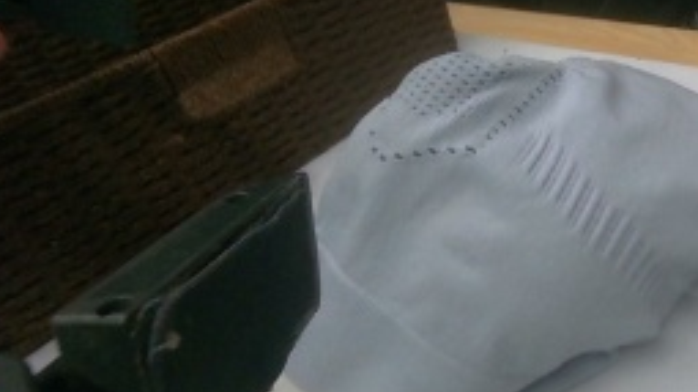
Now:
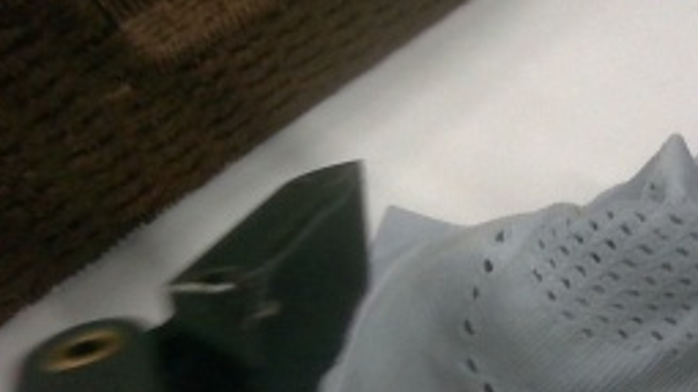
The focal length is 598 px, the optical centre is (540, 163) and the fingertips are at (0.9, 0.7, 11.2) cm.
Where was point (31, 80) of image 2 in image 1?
[123, 129]
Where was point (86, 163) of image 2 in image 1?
[151, 191]
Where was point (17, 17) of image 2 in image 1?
[120, 87]
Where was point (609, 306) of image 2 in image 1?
[432, 99]
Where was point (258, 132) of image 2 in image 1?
[269, 177]
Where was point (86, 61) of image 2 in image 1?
[156, 117]
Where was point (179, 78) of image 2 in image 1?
[215, 132]
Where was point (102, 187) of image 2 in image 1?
[161, 211]
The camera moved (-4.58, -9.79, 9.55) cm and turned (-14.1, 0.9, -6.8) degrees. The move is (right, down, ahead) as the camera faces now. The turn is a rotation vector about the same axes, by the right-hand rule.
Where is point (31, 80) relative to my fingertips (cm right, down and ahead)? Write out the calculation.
In image 1: (123, 129)
Lens distortion: small
Corrected for the turn = (123, 129) rotated by (14.1, -0.9, 6.8) degrees = (101, -79)
Shift in y = -79 − 80 = -159 px
Pixels from centre = -79 − 163 = -242 px
Depth = (focal length × move down − pixels from centre × move ahead) ÷ shift = (598 × (-9.79) − (-242) × 9.55) ÷ (-159) = (-5854.42 − (-2311.1)) ÷ (-159) = -3543.32 ÷ (-159) = 22.3 cm
Right of the camera ≈ -19.2 cm
Down from the camera ≈ -3.1 cm
Offset = (right, down, depth) − fingertips = (-19.2, -3.1, 22.3) − (0.9, 0.7, 11.2) = (-20.1, -3.8, 11.1) cm
Is that point where the fingertips would close? no
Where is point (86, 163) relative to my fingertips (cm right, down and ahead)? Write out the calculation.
In image 1: (151, 191)
Lens distortion: small
Corrected for the turn = (151, 191) rotated by (14.1, -0.9, 6.8) degrees = (134, -7)
Shift in y = -7 − 163 = -170 px
Pixels from centre = -7 − 163 = -170 px
Depth = (focal length × move down − pixels from centre × move ahead) ÷ shift = (598 × (-9.79) − (-170) × 9.55) ÷ (-170) = (-5854.42 − (-1623.5)) ÷ (-170) = -4230.92 ÷ (-170) = 24.9 cm
Right of the camera ≈ -19.2 cm
Down from the camera ≈ 0.0 cm
Offset = (right, down, depth) − fingertips = (-19.2, 0.0, 24.9) − (0.9, 0.7, 11.2) = (-20.1, -0.7, 13.7) cm
Is that point where the fingertips would close? no
